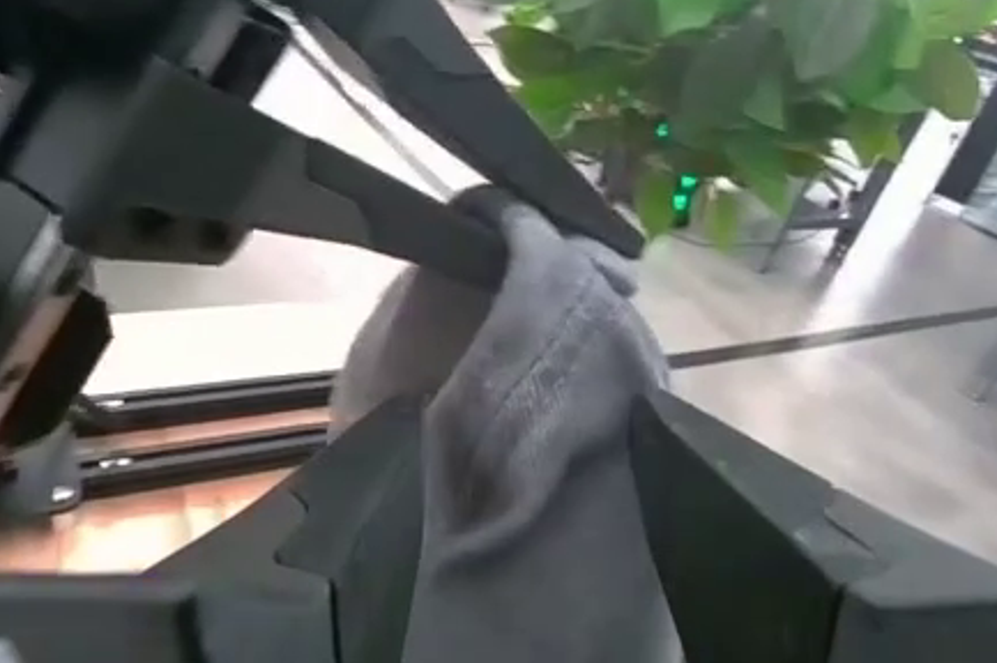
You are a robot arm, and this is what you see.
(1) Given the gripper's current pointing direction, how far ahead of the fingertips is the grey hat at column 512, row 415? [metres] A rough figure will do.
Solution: 0.01 meters
